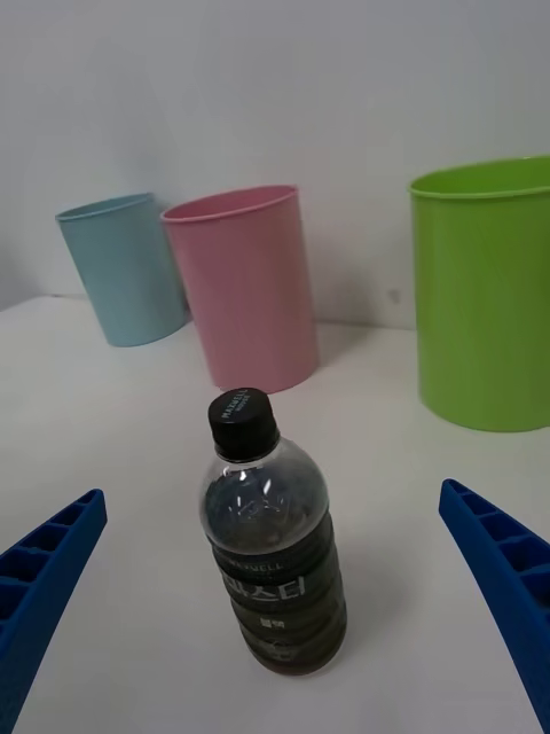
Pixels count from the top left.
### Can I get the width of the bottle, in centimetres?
roughly 6.3 centimetres

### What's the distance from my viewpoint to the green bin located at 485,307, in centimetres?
roughly 37.8 centimetres

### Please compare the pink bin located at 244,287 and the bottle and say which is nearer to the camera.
the bottle

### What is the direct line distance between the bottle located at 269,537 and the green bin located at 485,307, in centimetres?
roughly 27.8 centimetres

